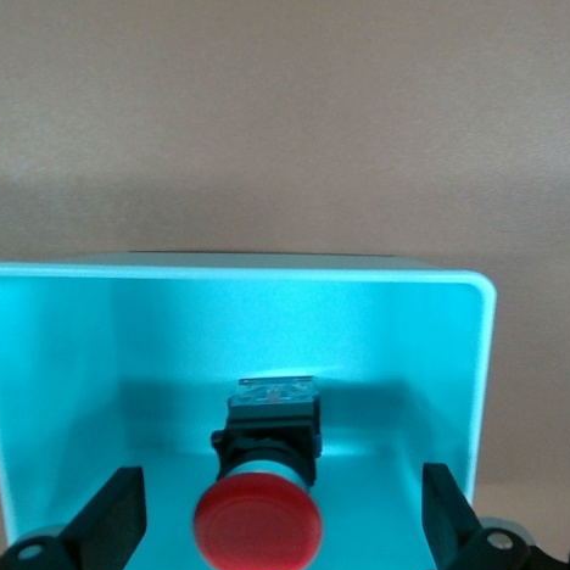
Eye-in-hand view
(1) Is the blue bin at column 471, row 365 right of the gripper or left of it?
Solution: Right.
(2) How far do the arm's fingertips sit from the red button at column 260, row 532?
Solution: 2.7 centimeters.
